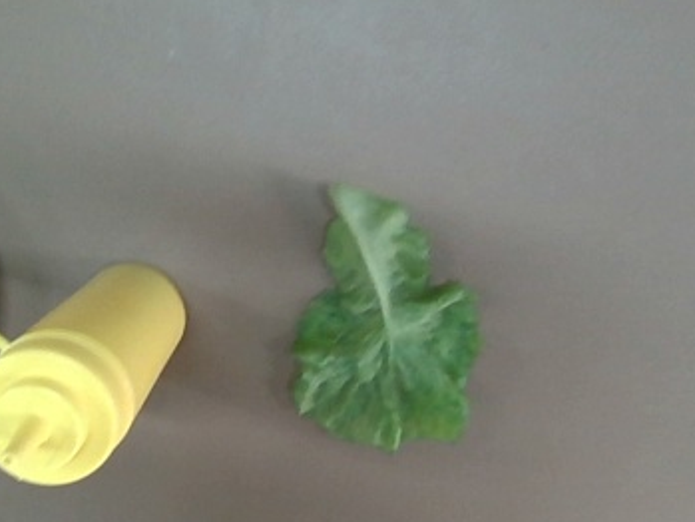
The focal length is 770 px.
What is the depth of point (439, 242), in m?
0.46
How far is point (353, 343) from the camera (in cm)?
46.8
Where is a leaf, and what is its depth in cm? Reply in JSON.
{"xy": [387, 341], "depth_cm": 46.3}
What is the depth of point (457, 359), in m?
0.48
